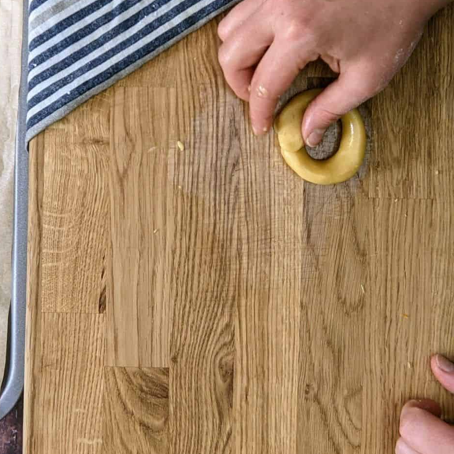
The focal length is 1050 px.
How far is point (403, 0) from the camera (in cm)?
63.2
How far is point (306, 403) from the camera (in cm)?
66.3
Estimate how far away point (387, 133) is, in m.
0.665
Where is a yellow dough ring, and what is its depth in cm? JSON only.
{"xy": [299, 152], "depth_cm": 65.9}
